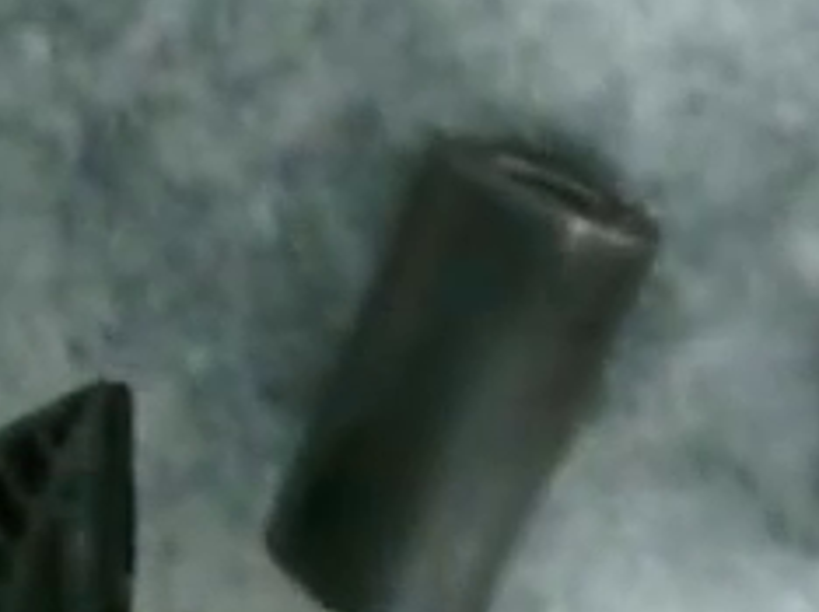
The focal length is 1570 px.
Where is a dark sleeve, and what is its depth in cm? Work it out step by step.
Position in the image: (463, 386)
Opposite edges: (351, 334), (576, 433)
Apparent size = √((576 − 351)² + (433 − 334)²) = 246 px
Real size ≈ 1.7 cm
Distance = focal length × real size ÷ apparent size = 1570 × 1.7 ÷ 246 = 10.8 cm
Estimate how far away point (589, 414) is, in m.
0.120
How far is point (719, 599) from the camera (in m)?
0.120
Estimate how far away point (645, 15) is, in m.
0.115
